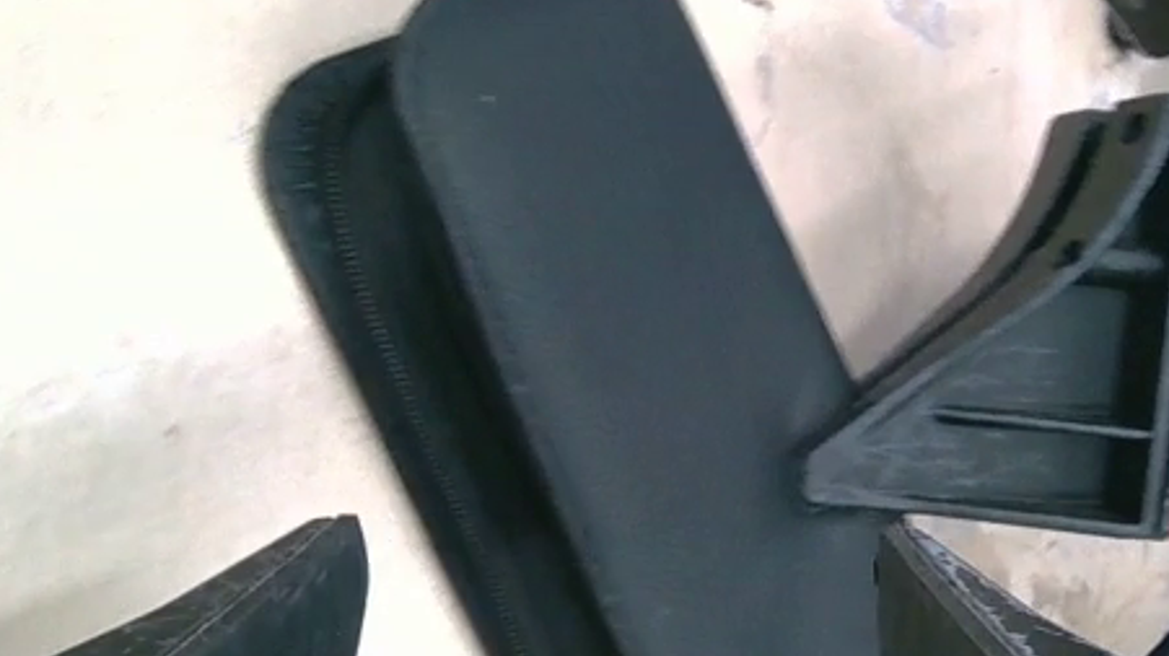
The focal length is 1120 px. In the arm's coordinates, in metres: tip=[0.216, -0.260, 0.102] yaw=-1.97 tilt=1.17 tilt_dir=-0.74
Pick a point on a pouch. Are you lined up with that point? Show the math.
Pouch: pixel (509, 175)
Where the gripper would land if lowered vertically: (336, 562)
Gap right in the picture ≈ 0.021 m
Gap up in the picture ≈ 0.078 m
Picture right, in the arm's axes = (cos(yaw), sin(yaw)) = (cos(-1.97), sin(-1.97)) = (-0.389, -0.921)
Picture up, in the arm's axes = (-sin(yaw), cos(yaw)) = (0.921, -0.389)
Move = gap right * picture right + gap up * picture up = 0.021 * (-0.389, -0.921) + 0.078 * (0.921, -0.389) = (0.064, -0.050) m
New position = tip + move = (0.216, -0.260) + (0.064, -0.050) = (0.280, -0.310) m
Distance to move = sqrt(0.064^2 + (-0.050)^2) = 0.081 m
Lined up (within 0.02 m)? 0.081 >= 0.02, so no
